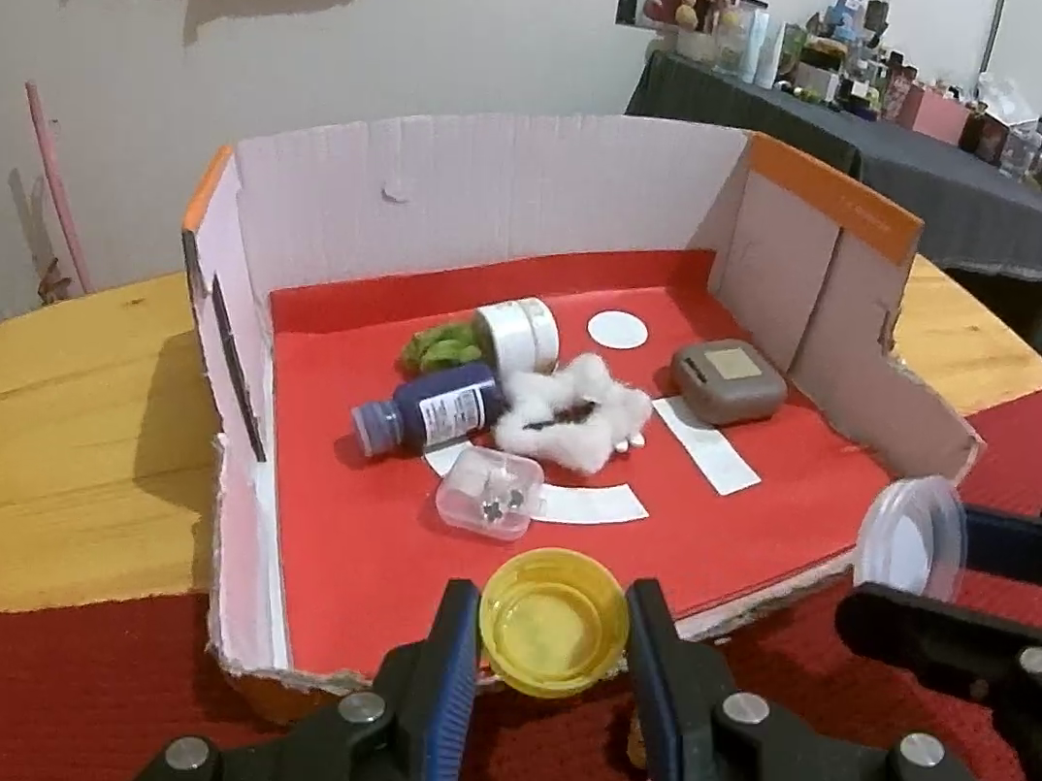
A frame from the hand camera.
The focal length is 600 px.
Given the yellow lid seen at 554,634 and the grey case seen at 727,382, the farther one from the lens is the grey case.
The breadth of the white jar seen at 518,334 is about 3.4cm.
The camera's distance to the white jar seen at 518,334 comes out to 25.5cm.
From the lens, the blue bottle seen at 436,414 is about 22.7cm away.
